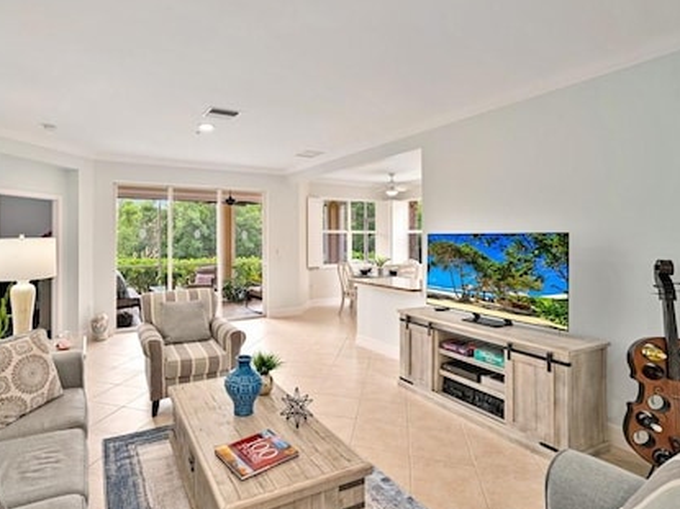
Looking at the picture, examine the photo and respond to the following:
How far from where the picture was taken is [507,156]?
3543 millimetres

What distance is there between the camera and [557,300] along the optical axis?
316 centimetres

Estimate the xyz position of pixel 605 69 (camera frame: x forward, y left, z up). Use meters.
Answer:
(2.96, -1.71, 1.26)

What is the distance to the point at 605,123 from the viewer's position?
9.91ft

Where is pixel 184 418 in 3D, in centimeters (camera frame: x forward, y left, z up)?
(210, 87, -89)

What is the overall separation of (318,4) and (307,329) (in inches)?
188

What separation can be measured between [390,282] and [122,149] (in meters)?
3.82

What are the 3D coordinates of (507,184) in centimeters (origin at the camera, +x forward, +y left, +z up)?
(356, -131, 60)

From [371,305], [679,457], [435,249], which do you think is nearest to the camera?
[679,457]

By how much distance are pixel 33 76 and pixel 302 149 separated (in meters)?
3.20

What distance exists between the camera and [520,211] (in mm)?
3495

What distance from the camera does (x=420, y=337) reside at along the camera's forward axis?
3.77m

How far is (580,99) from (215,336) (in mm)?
3421

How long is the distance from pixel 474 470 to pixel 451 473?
0.53 ft

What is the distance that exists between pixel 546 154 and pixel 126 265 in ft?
17.6

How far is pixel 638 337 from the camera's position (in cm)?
296

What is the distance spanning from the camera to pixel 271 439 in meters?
1.91

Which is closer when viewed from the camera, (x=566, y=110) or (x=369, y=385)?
(x=566, y=110)

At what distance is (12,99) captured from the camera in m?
2.72

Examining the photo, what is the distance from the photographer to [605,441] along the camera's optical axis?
10.2 ft

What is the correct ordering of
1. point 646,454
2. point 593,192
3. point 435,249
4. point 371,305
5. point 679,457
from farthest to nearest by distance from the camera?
point 371,305
point 435,249
point 593,192
point 646,454
point 679,457

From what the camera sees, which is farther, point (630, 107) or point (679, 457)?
point (630, 107)
